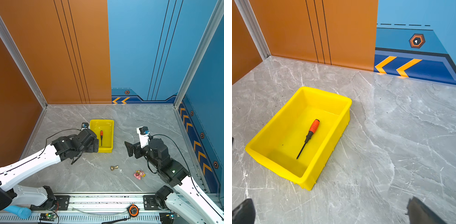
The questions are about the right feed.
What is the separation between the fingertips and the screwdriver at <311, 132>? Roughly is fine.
0.36 metres in a straight line.
